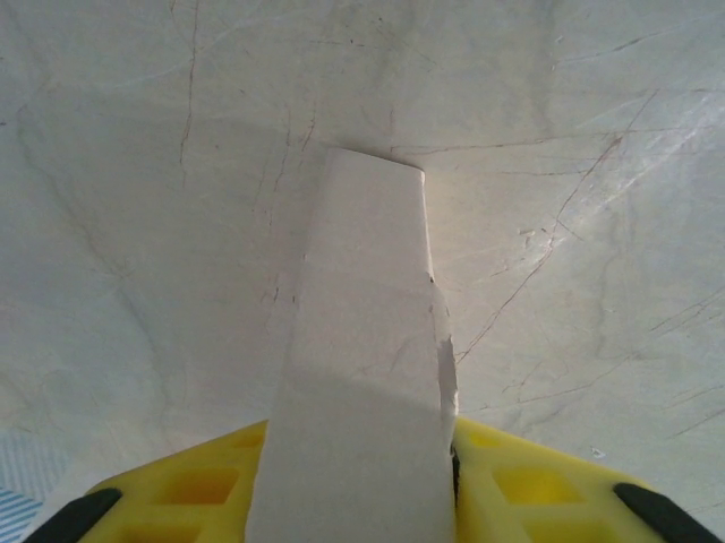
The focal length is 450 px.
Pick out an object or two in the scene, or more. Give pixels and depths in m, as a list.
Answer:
- box (363, 328): 0.083 m

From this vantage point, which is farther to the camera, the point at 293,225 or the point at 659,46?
the point at 293,225

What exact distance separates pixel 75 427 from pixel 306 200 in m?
0.293

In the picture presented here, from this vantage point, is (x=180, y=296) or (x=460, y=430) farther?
(x=180, y=296)

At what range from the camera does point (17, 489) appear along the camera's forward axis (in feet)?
1.577

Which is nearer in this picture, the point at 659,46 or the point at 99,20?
the point at 659,46

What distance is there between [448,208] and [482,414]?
11.4 centimetres

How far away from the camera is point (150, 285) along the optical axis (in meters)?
0.192

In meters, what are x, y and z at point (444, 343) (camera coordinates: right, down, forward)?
(0.017, 0.013, 0.085)

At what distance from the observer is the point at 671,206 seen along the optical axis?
0.121 metres

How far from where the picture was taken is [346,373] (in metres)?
0.075

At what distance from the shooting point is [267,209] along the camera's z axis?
0.495ft

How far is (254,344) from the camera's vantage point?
0.205 meters

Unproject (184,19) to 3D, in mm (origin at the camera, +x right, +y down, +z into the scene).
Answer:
(-45, -66, 114)

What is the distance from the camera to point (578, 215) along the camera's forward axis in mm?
129

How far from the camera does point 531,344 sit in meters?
0.168

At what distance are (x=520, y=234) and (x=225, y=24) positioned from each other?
10.2 cm

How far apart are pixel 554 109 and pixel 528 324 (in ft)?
0.260
